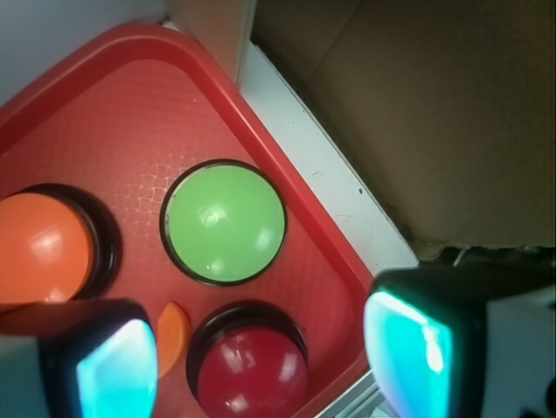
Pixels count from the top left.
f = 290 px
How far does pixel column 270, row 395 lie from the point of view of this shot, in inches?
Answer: 6.9
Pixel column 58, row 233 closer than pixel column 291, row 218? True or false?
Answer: true
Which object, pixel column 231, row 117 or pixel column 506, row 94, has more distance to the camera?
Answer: pixel column 231, row 117
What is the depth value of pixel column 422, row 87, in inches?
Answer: 6.1
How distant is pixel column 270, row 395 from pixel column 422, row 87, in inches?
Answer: 8.0
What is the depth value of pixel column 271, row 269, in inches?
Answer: 8.2
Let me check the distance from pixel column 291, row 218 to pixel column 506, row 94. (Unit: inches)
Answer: 5.6
